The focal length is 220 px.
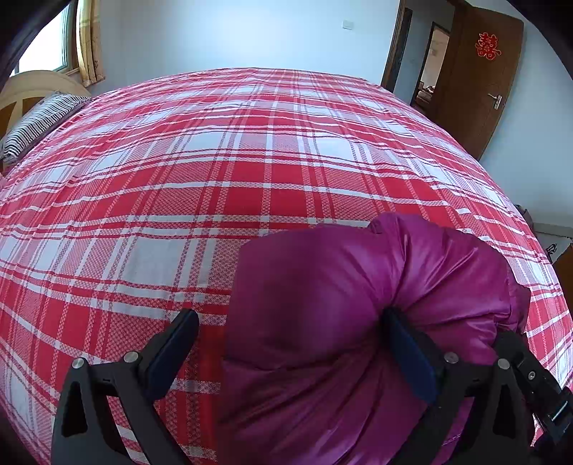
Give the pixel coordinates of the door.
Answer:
[476,82]

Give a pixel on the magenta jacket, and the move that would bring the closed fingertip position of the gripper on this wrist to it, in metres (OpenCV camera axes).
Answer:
(322,286), offset (0.016, -0.017, -0.034)

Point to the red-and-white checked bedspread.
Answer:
(215,161)

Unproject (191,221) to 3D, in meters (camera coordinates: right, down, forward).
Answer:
(-0.076, -0.020, 0.162)

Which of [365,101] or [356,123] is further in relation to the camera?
[365,101]

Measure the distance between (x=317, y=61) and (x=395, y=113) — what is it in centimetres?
153.8

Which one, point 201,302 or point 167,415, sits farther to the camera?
point 201,302

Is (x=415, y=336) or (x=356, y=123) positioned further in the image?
(x=356, y=123)

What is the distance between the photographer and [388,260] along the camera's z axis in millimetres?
107

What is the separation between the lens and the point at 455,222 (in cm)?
20.3

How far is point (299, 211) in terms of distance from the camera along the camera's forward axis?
18.0 centimetres

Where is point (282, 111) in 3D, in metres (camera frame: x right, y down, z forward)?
(-0.009, -0.235, 0.332)

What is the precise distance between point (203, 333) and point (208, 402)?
0.04m

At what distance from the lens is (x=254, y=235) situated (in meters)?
0.16

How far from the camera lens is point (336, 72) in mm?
1458

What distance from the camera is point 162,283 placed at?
12.8 centimetres

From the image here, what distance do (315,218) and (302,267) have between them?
0.09 meters

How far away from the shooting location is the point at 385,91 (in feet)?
2.21

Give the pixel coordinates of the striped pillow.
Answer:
(36, 125)

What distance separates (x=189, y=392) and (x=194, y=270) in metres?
0.08

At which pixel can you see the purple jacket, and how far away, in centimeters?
(340, 304), 9.7 centimeters

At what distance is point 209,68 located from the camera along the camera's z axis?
129.3 cm
